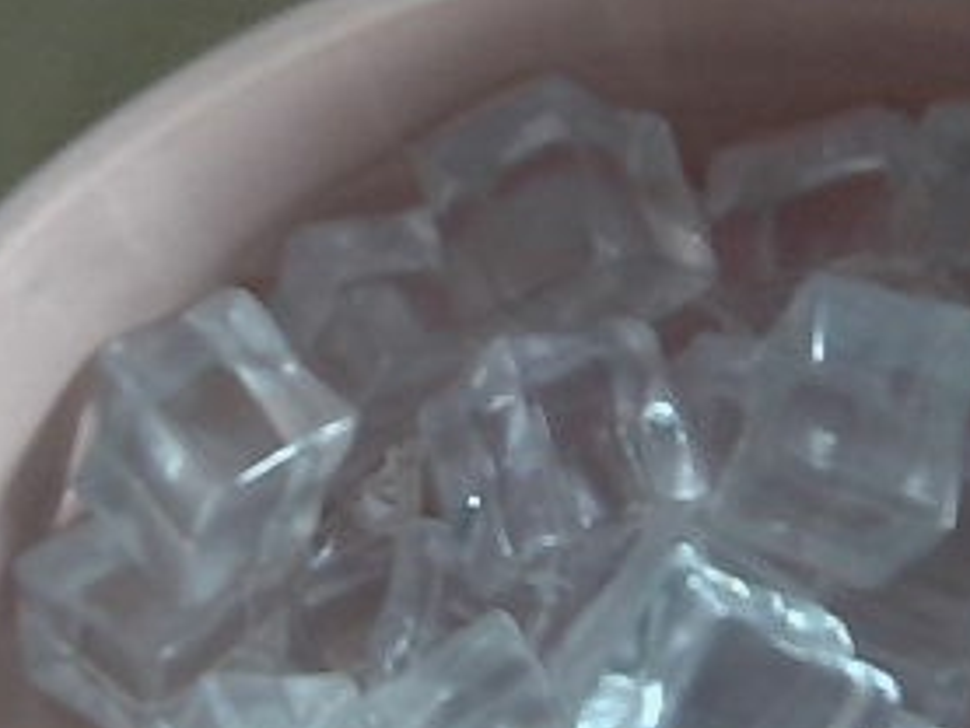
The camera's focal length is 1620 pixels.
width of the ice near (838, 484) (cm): 2.2
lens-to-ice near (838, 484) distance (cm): 16.0
